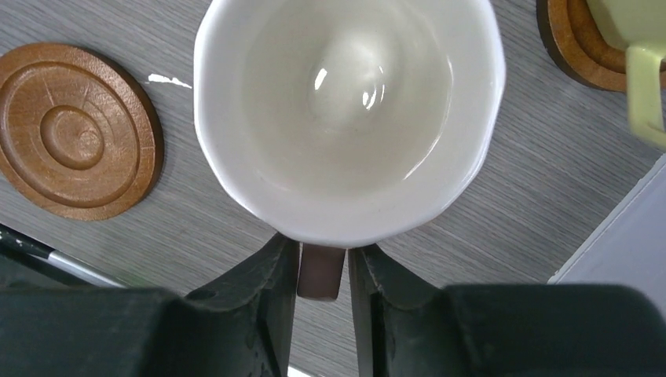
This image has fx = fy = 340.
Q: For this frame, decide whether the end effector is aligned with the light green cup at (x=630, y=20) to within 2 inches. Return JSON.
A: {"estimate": false}
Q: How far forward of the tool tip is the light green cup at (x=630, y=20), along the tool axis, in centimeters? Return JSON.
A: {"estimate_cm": 6.4}
